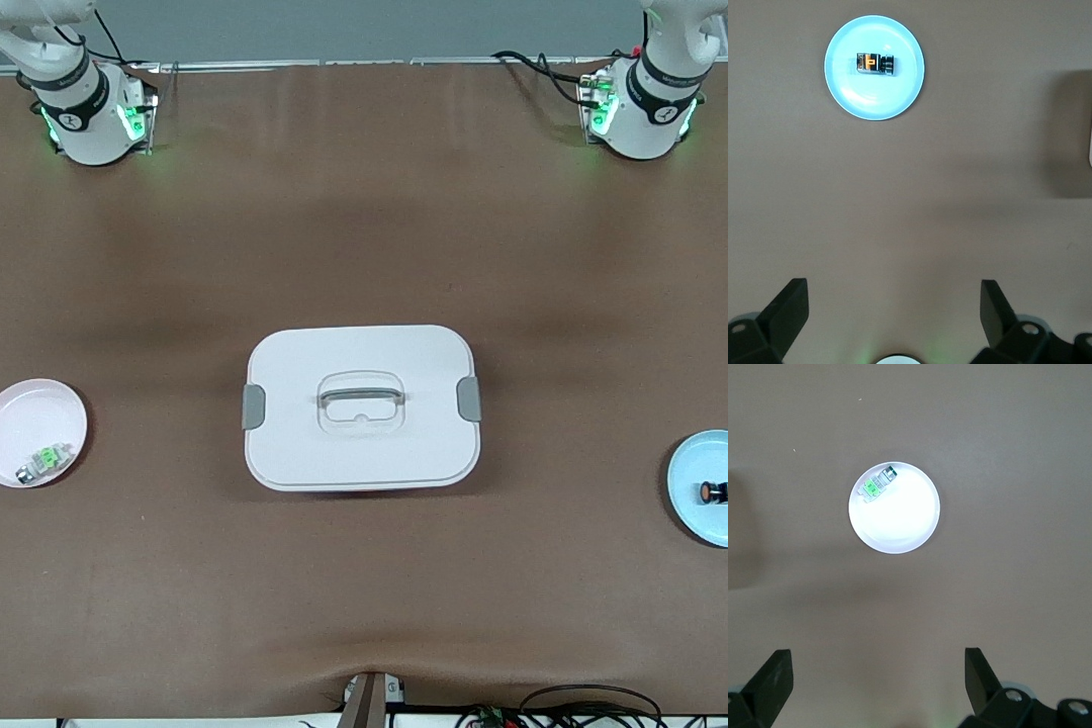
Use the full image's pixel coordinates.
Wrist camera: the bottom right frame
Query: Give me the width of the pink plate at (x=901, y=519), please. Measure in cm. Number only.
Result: 18.6
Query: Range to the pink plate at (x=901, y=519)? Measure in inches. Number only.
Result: 24.1
